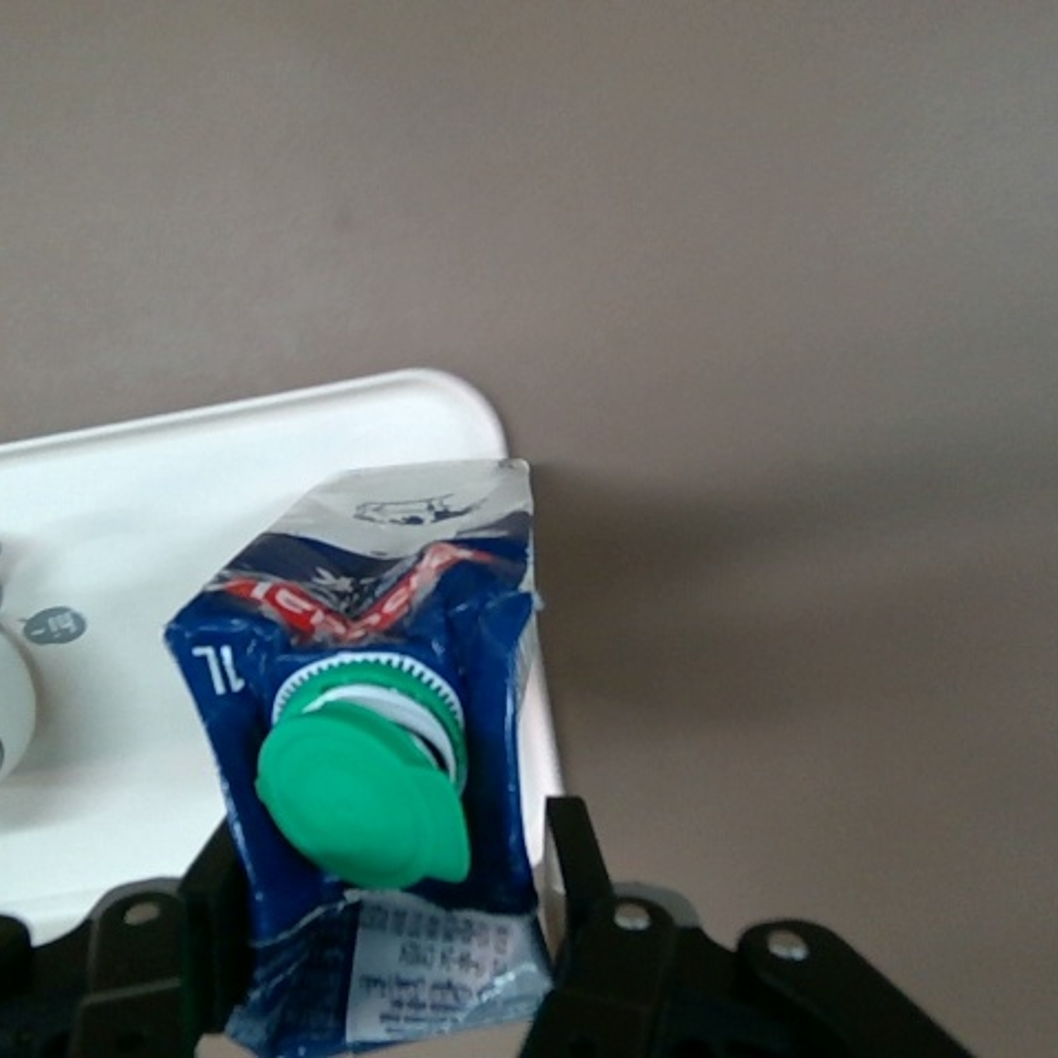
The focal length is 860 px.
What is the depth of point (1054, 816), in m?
0.366
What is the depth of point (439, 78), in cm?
32.4
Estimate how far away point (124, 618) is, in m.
0.356
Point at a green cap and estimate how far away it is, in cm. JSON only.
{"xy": [351, 787], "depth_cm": 12.4}
